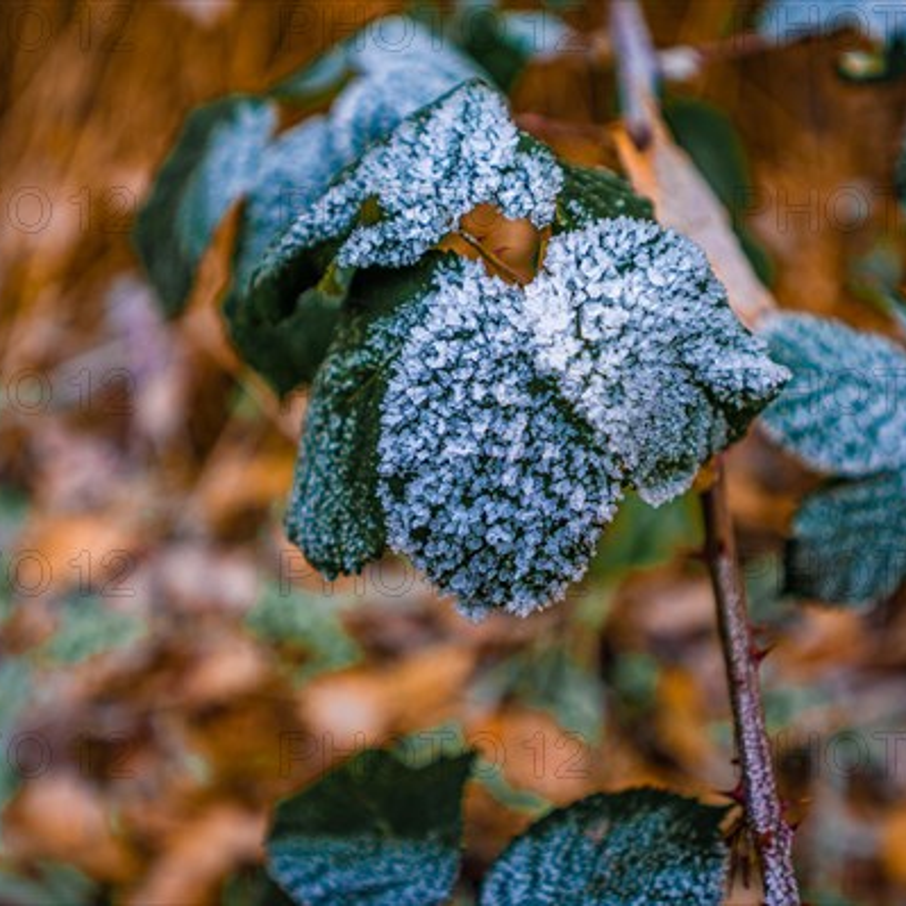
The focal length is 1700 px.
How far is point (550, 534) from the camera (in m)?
0.215
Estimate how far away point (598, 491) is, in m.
0.216
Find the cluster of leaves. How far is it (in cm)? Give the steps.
Position in the image: (446, 332)
Edges: (210, 105), (664, 500)
Span in pixels = √((664 − 210)² + (500 − 105)²) = 602 px
Physical span ≈ 7.8 cm
Distance from the camera = focal length × physical span / span in pixels = 1700 × 7.8 / 602 = 22.0 cm
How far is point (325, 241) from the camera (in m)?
0.232
